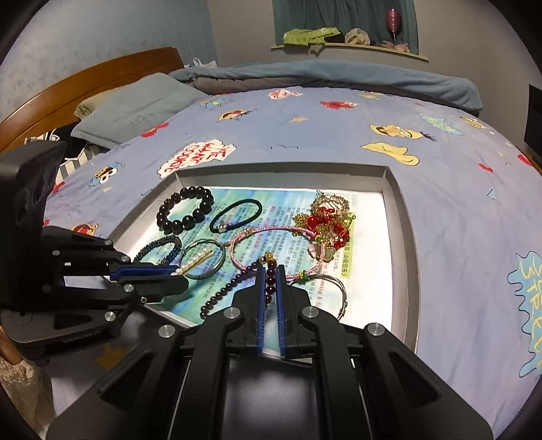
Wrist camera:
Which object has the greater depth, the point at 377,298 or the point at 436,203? the point at 436,203
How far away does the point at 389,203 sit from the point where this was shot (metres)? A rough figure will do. around 0.18 m
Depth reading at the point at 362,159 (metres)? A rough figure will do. around 0.28 m
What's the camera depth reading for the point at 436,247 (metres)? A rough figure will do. around 0.15 m
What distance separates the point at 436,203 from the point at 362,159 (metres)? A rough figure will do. around 0.13 m
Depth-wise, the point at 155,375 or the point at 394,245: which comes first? the point at 155,375
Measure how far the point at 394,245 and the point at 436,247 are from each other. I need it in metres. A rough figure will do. around 0.05 m
